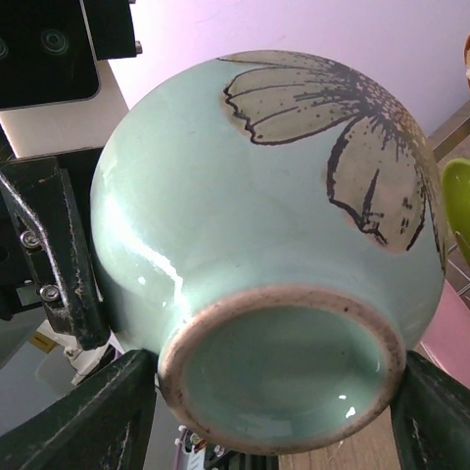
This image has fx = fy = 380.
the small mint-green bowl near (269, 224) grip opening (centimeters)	8.9
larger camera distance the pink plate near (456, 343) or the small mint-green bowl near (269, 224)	pink plate
